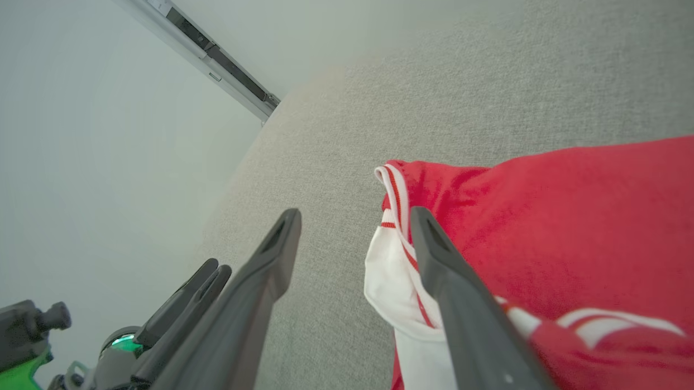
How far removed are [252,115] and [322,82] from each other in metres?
0.598

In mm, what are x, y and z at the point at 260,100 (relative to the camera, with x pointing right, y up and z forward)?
(-333, 364, 1055)

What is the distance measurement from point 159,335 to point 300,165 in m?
0.228

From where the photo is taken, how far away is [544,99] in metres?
0.182

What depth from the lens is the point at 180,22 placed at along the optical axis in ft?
3.205

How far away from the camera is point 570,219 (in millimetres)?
119

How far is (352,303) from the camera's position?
20.5 cm

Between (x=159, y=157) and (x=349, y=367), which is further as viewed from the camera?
(x=159, y=157)

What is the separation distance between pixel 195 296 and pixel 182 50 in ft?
3.079

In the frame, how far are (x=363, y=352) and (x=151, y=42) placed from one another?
1.003m

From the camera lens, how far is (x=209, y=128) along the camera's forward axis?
930mm

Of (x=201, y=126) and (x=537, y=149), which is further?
(x=201, y=126)

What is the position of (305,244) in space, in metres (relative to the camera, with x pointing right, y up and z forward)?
(-0.041, -0.049, 0.274)

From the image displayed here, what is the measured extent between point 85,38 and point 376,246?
94.6cm

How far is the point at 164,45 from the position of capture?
0.822 metres

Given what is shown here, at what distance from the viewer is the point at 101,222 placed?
0.726 metres

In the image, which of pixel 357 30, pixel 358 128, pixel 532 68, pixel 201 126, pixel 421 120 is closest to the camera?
pixel 532 68

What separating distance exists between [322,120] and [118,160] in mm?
698

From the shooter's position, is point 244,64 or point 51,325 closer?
point 51,325

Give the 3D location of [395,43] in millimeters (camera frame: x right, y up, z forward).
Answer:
(67, 210, 377)

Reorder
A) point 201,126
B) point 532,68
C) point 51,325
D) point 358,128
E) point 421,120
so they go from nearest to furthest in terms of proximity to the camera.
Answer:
1. point 51,325
2. point 532,68
3. point 421,120
4. point 358,128
5. point 201,126

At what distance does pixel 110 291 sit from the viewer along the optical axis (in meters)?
0.739

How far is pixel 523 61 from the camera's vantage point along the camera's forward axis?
8.35 inches
